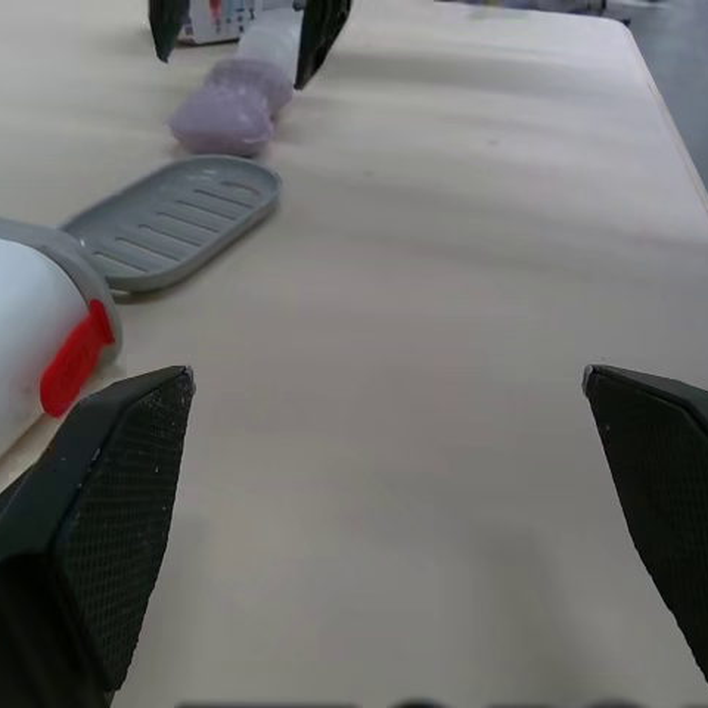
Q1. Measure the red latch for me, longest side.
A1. close to 0.028 metres

